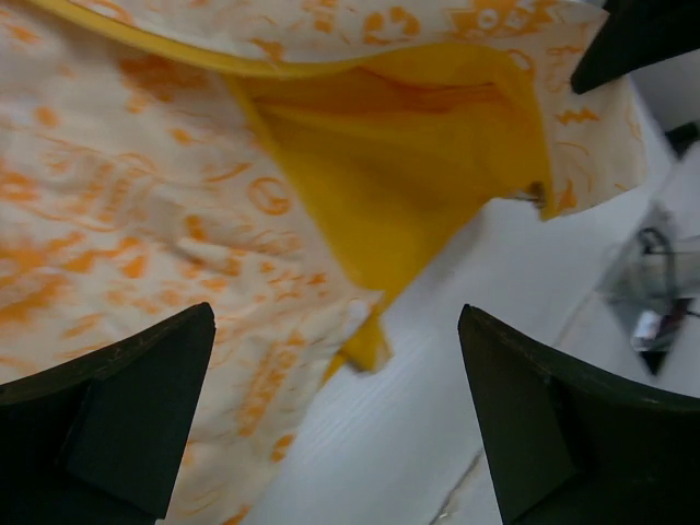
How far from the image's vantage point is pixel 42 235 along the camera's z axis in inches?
8.91

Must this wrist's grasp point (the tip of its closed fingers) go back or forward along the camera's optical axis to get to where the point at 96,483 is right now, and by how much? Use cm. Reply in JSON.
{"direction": "back", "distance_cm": 6.6}

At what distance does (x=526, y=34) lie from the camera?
23.3 cm

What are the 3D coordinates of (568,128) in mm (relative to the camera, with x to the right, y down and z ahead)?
(127, -80, 253)

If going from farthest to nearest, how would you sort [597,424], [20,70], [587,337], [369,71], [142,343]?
[587,337]
[369,71]
[20,70]
[142,343]
[597,424]

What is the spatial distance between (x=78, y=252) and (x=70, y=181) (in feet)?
0.13

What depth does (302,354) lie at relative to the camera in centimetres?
26.3

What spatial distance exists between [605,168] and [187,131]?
26.1 centimetres

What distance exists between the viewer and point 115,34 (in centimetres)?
22.9

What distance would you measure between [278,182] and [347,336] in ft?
0.40

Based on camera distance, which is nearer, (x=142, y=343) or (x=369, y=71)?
(x=142, y=343)

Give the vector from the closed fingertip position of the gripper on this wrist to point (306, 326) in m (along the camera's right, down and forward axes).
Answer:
(-0.022, 0.020, 0.114)

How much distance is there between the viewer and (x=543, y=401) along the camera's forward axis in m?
0.09

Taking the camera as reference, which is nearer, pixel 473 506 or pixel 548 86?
pixel 548 86

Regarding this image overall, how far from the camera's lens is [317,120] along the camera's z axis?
12.68 inches

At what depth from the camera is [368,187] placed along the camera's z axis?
0.35m

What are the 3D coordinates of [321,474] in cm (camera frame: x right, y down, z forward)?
(-2.2, 14.0, 28.2)

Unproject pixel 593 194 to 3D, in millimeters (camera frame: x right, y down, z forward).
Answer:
(148, -43, 264)

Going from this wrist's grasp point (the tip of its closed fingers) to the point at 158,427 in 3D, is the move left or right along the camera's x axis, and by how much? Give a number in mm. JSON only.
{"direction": "left", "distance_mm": 43}

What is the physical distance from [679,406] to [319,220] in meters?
0.28

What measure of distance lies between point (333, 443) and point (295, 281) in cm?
11.3

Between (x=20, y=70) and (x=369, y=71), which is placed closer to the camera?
(x=20, y=70)

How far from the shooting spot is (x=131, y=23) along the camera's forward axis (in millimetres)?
232

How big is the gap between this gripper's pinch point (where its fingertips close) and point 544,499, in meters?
0.08

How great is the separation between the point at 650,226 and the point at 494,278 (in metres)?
0.29

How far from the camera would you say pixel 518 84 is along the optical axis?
0.26 m

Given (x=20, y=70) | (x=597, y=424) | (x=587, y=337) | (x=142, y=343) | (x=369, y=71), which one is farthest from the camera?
(x=587, y=337)
